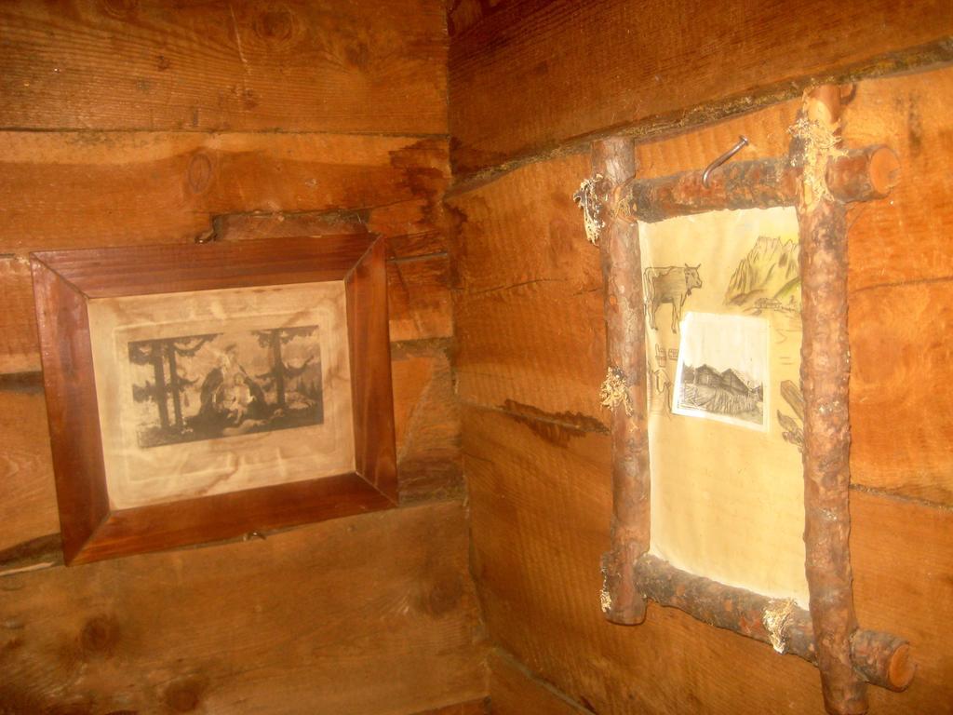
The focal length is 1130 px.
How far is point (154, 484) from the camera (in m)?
1.427
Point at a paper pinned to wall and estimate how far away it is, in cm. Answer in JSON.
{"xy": [725, 397], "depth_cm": 110.2}
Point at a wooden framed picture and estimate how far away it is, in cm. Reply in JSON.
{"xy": [214, 388], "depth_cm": 144.7}
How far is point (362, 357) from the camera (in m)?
1.526
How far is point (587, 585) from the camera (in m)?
1.398
